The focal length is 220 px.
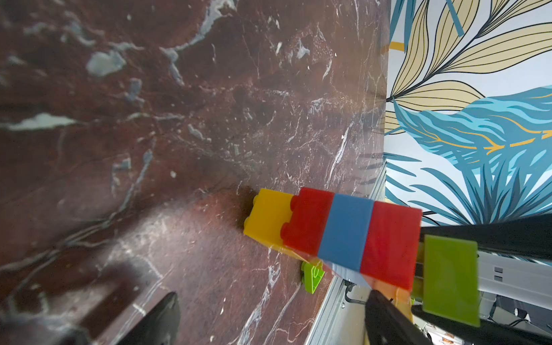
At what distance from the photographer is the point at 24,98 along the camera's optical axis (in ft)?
0.213

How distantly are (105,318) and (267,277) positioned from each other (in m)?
0.121

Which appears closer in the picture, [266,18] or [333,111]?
[266,18]

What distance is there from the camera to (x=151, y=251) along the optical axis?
0.335 feet

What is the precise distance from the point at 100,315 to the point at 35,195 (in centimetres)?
5.0

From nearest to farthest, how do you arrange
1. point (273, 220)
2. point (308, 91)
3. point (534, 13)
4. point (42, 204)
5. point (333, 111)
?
point (42, 204) < point (273, 220) < point (308, 91) < point (333, 111) < point (534, 13)

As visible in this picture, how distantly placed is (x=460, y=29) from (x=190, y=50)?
2.092 ft

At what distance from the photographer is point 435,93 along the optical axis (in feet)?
1.858

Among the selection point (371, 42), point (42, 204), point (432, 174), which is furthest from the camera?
point (432, 174)

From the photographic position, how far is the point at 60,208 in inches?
2.92

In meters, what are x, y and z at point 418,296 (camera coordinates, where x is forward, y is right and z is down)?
(0.104, 0.065, 0.053)

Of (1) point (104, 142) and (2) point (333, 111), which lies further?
(2) point (333, 111)

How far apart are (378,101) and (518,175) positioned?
38.5 centimetres

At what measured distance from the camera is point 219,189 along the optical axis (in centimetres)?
13.3

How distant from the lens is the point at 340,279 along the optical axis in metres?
0.392

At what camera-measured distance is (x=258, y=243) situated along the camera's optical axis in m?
0.172

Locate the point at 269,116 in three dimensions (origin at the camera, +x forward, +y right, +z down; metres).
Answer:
(0.167, -0.005, -0.039)

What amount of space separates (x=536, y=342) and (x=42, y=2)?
21.3cm

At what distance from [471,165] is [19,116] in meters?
0.782

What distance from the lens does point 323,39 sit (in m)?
0.232

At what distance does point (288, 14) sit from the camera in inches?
6.86

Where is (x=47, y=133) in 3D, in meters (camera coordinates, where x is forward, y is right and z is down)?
(0.070, -0.072, -0.011)

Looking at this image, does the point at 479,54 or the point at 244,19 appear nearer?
the point at 244,19
